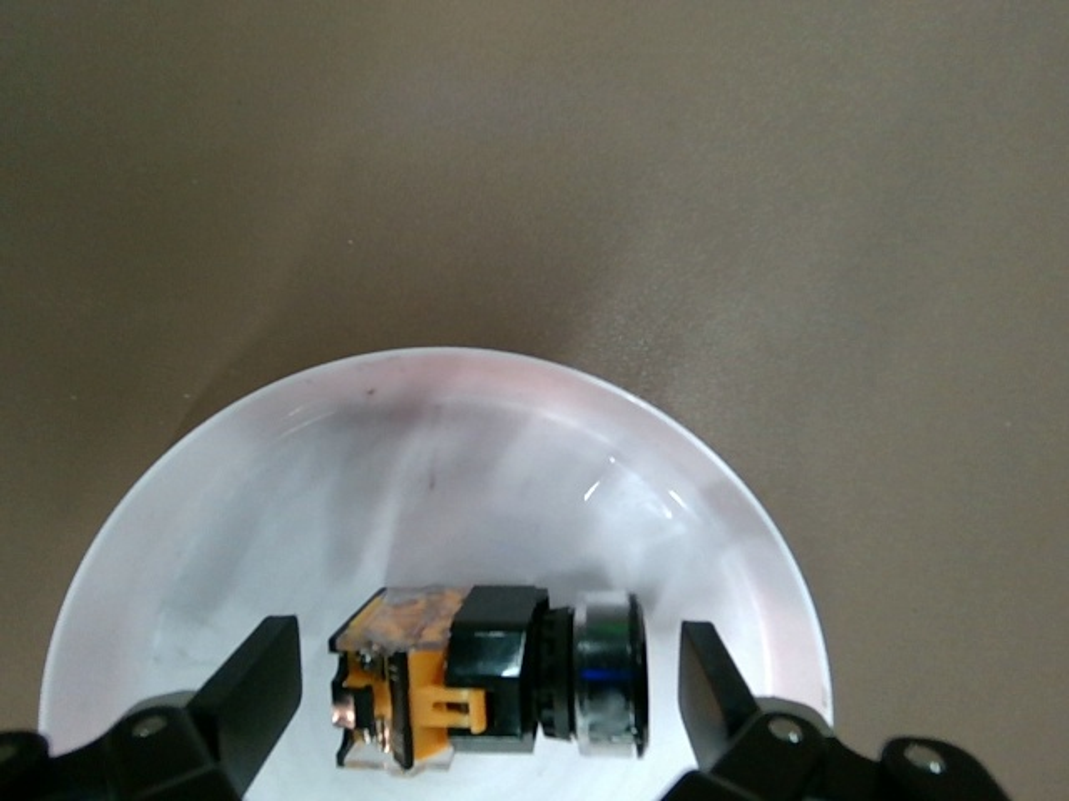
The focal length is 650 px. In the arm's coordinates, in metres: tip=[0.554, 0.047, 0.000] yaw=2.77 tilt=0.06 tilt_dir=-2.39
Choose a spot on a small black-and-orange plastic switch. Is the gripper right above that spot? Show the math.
Small black-and-orange plastic switch: pixel (486, 678)
Going straight down, the gripper lands at: (496, 638)
Gap right in the picture ≈ 0.000 m
Gap up in the picture ≈ 0.006 m, after correcting for the viewing angle (in raw pixels, the point is below the landing spot)
Picture right, in the arm's axes = (cos(yaw), sin(yaw)) = (cos(2.77), sin(2.77)) = (-0.932, 0.363)
Picture up, in the arm's axes = (-sin(yaw), cos(yaw)) = (-0.363, -0.932)
Move = gap right × picture right + gap up × picture up = 0.000 × (-0.932, 0.363) + 0.006 × (-0.363, -0.932) = (-0.002, -0.006) m
New position = tip + move = (0.554, 0.047) + (-0.002, -0.006) = (0.552, 0.041) m
Distance to move = √((-0.002)² + (-0.006)²) = 0.006 m
Lined up (within 0.02 m)? 0.006 < 0.02, so yes
